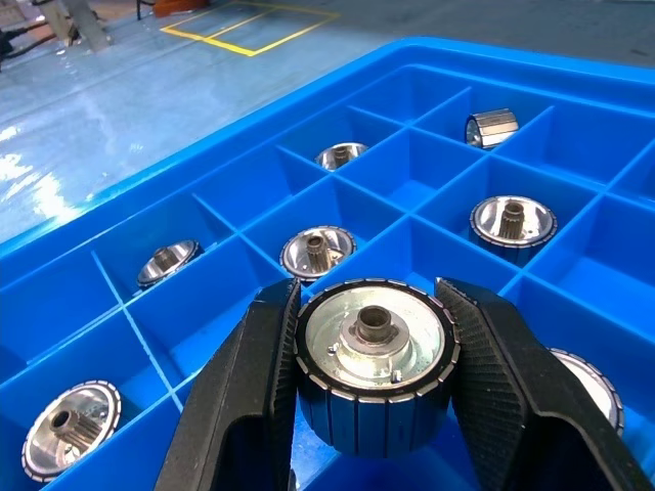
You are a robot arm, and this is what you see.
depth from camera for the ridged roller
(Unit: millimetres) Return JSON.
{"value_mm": 76}
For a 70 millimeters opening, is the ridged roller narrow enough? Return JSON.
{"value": true}
